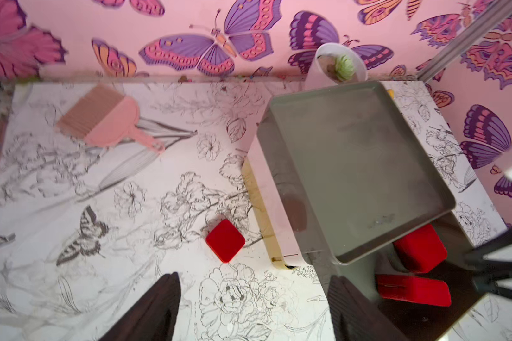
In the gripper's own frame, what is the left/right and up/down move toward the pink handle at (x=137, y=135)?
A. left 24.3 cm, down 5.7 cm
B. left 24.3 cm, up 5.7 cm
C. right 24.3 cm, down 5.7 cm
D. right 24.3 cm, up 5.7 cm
A. left 24.3 cm, down 5.7 cm
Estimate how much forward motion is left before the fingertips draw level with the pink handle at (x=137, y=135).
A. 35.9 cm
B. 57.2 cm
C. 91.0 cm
A. 35.9 cm
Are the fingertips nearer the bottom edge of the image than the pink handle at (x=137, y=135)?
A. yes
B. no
A. yes
